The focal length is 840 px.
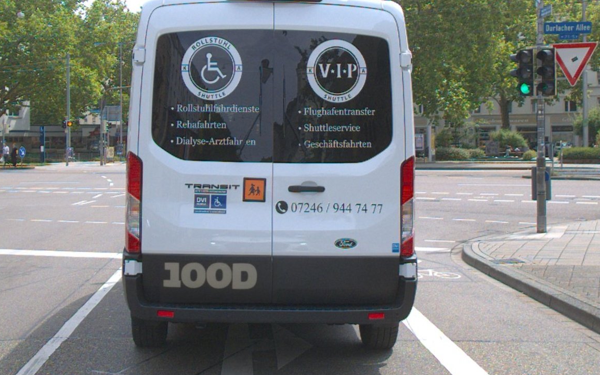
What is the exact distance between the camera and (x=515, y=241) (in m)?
13.0

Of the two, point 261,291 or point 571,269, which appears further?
point 571,269

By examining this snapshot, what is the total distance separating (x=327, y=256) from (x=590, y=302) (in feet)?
12.2

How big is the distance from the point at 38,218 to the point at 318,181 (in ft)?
46.3

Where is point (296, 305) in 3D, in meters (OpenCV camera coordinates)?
(-0.03, 0.70, 5.28)

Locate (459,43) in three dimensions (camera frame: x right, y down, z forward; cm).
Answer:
(1024, -881, 5420)

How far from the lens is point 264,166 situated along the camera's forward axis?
5277 millimetres

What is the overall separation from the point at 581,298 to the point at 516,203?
13.2 metres

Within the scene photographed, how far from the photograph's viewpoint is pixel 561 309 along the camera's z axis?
8218mm

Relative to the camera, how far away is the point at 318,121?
5369mm

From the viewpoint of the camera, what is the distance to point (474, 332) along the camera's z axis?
717cm

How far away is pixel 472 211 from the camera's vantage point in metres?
19.5

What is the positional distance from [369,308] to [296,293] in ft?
1.58

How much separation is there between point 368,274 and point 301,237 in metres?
0.47

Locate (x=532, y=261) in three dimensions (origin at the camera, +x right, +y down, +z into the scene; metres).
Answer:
(2.86, 0.86, 10.56)

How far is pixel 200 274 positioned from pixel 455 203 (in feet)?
54.4

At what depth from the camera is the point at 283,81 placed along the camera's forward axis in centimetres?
537

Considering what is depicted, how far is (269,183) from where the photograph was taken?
526 cm

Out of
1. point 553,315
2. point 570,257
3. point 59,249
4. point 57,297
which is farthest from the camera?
point 59,249

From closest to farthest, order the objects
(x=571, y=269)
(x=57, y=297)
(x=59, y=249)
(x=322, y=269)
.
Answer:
(x=322, y=269) < (x=57, y=297) < (x=571, y=269) < (x=59, y=249)

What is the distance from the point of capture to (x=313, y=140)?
533 cm

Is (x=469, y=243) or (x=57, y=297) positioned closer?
(x=57, y=297)

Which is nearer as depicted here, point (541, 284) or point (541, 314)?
point (541, 314)
